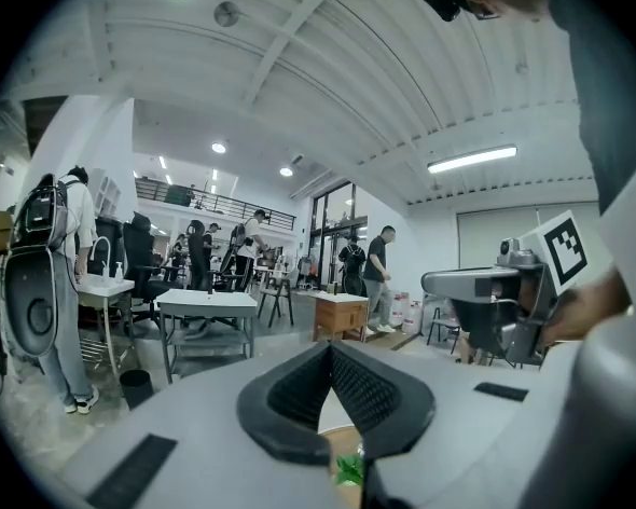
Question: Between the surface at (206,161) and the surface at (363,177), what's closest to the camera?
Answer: The surface at (363,177).

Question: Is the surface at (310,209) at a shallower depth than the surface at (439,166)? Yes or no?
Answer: No.

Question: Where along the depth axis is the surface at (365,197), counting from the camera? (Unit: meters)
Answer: 5.05m.

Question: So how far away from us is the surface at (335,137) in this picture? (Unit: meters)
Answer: 1.92m.

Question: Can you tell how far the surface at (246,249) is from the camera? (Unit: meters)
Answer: 2.37m.

